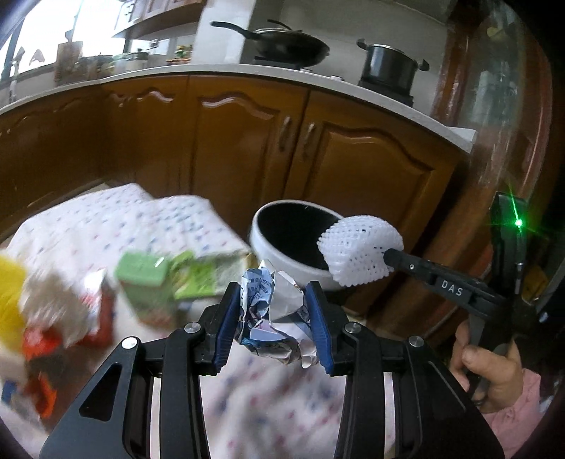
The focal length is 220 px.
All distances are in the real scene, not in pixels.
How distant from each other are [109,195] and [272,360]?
1.808ft

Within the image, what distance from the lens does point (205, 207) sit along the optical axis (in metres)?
0.398

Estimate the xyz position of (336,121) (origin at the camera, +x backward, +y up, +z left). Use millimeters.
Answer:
(-517, 297, -173)

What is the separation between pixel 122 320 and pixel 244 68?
2.200 ft

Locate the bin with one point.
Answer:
(268, 244)

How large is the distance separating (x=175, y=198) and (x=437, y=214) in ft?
2.457

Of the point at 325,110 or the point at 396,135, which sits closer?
the point at 396,135

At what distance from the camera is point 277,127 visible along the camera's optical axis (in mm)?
587

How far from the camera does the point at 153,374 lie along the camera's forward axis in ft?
0.204

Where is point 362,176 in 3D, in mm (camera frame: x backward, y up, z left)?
(-560, 155, -251)

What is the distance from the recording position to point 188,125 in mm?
711

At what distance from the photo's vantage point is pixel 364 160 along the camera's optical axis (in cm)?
53.7

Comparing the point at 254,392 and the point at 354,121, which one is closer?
the point at 254,392

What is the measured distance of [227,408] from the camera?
0.469ft

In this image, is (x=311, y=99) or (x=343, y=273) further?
(x=311, y=99)

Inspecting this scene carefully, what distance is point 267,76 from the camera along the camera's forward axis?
1.689 feet

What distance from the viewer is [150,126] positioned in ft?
2.592

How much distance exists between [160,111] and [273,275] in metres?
0.938
